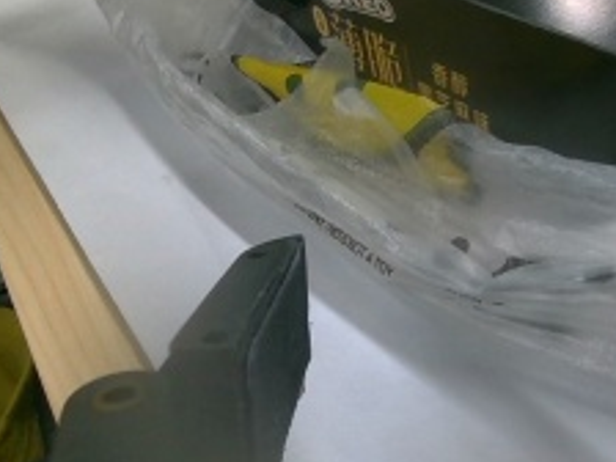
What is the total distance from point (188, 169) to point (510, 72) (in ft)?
0.417

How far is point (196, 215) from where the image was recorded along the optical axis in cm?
21.7

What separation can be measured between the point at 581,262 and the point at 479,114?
6.1cm

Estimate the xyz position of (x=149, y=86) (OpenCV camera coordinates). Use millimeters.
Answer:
(-69, -64, 284)

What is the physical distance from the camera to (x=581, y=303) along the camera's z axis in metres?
0.131

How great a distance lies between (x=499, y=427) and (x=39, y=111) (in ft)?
0.830

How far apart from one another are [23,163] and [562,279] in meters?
0.245

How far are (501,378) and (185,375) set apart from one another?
94mm

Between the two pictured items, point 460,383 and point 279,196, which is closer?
point 460,383

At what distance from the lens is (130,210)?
22.9 cm

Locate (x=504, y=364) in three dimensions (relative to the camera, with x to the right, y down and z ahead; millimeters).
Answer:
(48, 33, 141)

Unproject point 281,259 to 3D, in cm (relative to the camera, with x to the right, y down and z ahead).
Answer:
(-0.4, 0.4, 9.3)

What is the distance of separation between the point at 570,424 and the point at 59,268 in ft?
0.603

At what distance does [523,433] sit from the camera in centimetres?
13.1

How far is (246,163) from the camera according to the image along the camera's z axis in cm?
21.1

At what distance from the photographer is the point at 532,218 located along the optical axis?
0.503 ft

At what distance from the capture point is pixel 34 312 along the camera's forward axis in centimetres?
22.5

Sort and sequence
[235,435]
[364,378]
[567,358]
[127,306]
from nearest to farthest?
1. [235,435]
2. [567,358]
3. [364,378]
4. [127,306]

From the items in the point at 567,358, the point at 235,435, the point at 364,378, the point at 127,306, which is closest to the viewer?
the point at 235,435

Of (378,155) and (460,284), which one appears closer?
(460,284)

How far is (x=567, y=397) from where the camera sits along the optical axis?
0.435ft

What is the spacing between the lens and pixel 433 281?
0.505ft

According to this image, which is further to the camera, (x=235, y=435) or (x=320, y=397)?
(x=320, y=397)
